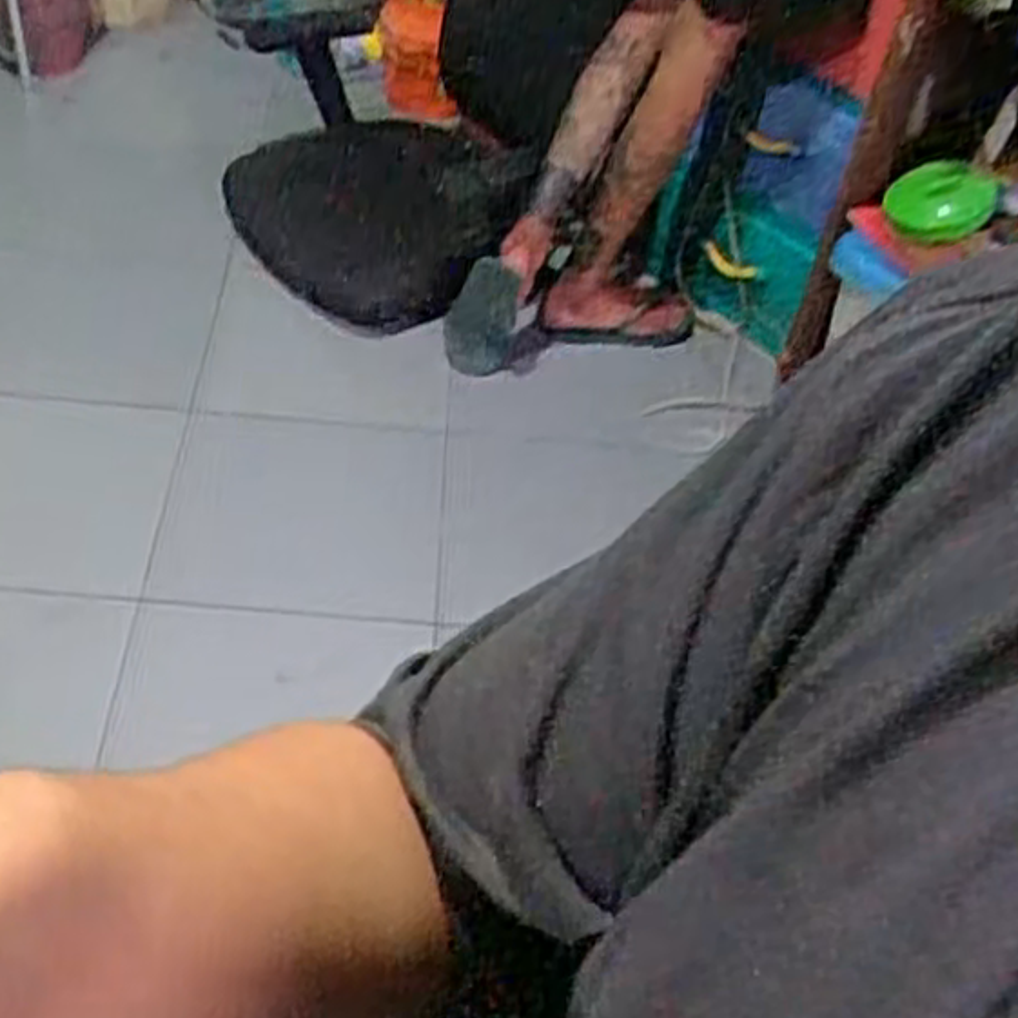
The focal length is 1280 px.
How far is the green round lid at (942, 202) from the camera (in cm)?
155.8
